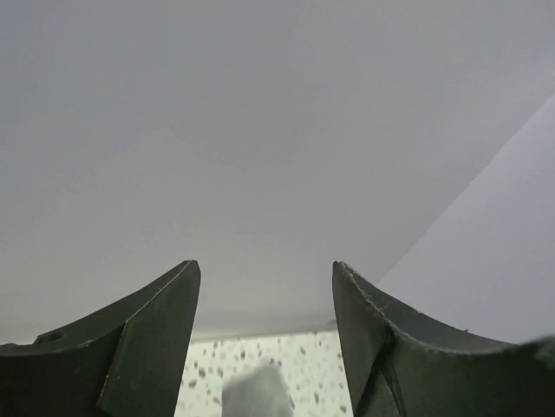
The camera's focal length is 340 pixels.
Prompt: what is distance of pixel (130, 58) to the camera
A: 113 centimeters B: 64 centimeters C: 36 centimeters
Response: C

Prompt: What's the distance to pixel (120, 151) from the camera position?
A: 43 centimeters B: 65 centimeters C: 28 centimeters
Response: A

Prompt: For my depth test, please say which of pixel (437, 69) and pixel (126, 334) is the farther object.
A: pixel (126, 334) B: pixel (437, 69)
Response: B

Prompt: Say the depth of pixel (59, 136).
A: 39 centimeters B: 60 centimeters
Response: A

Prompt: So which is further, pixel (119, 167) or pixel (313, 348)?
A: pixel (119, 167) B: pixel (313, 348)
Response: B

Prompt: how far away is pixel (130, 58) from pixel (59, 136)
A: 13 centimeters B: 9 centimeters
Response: A

